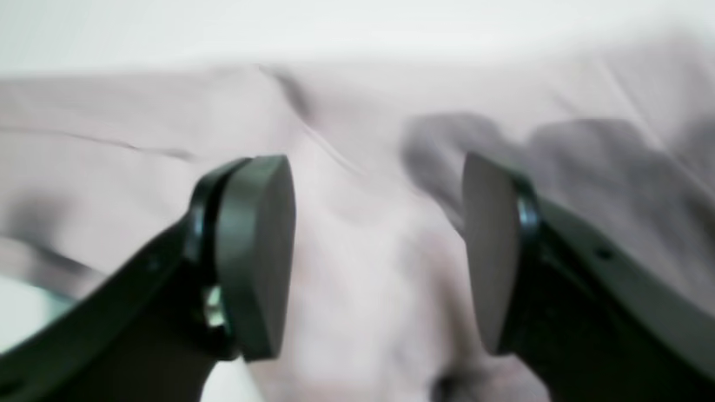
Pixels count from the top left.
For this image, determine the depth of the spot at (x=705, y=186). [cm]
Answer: Around 16.1 cm.
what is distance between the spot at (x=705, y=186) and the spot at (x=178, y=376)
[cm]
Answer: My estimate is 17.5 cm.
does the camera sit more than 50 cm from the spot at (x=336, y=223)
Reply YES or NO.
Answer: NO
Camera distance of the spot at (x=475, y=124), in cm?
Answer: I'd say 19.9 cm.
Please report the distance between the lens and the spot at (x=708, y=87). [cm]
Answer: I'd say 16.2 cm.
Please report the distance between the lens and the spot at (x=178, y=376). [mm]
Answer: 81 mm, roughly.
